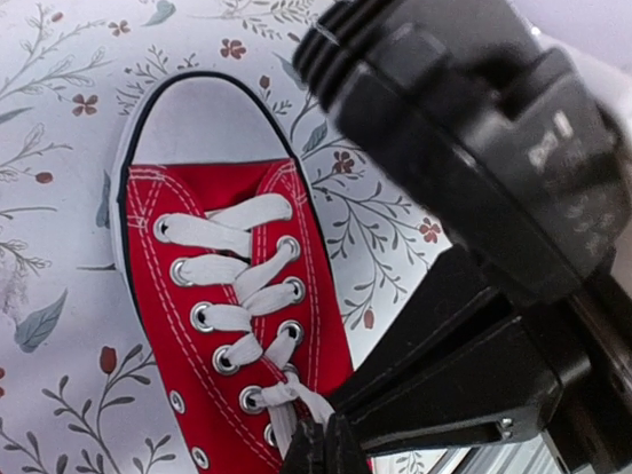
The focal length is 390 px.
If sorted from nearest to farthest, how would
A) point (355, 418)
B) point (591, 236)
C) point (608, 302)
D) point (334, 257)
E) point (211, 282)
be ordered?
point (591, 236)
point (608, 302)
point (355, 418)
point (211, 282)
point (334, 257)

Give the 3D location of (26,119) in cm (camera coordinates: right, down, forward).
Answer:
(-13.7, -5.5, 14.4)

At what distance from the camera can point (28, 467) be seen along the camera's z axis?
110mm

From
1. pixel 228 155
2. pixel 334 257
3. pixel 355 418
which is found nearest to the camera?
pixel 355 418

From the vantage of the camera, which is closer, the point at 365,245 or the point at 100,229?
the point at 100,229

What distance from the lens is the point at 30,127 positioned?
0.144 meters

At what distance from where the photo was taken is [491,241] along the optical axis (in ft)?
0.136

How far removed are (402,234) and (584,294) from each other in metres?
0.155

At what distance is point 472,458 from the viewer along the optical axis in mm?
228

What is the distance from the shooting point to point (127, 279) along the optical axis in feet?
0.426

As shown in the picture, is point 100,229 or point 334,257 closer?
point 100,229

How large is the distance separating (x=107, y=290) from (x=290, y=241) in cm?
8.1

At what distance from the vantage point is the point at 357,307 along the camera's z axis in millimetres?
206

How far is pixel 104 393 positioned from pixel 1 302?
0.058 metres

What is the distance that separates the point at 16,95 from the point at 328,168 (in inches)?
6.83

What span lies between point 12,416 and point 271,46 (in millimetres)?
241

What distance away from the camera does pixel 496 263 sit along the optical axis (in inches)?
1.80

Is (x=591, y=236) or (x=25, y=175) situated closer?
(x=591, y=236)

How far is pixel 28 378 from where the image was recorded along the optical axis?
0.121 meters

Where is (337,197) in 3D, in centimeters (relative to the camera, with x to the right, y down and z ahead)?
(1.2, -2.2, 21.8)

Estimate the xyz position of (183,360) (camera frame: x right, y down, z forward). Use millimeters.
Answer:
(-42, 39, 114)

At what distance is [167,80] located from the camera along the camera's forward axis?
0.137m

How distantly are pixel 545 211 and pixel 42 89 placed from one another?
20.7cm
